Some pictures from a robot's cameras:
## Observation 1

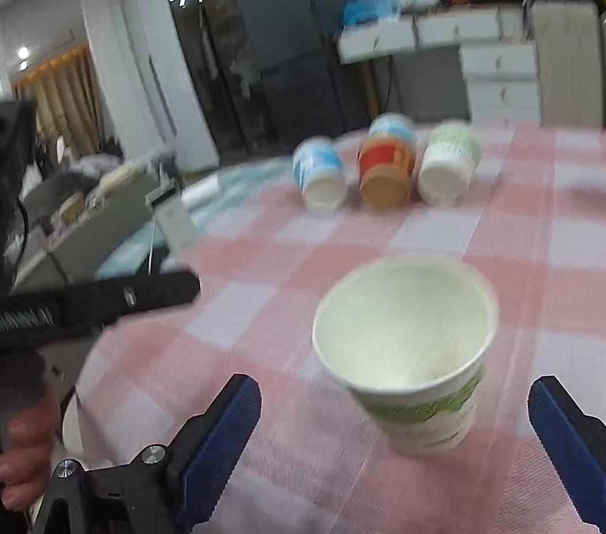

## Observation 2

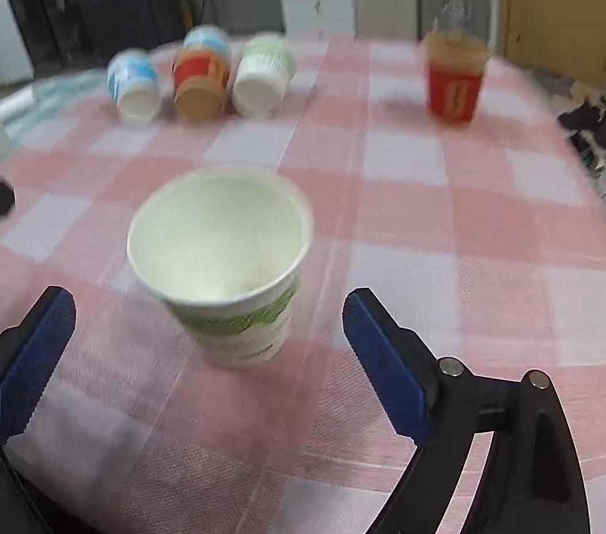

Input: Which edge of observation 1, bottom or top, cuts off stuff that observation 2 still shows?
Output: bottom
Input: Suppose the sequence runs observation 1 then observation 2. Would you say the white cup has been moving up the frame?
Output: yes
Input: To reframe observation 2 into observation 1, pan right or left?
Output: left
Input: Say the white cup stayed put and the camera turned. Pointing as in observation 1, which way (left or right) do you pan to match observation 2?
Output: right
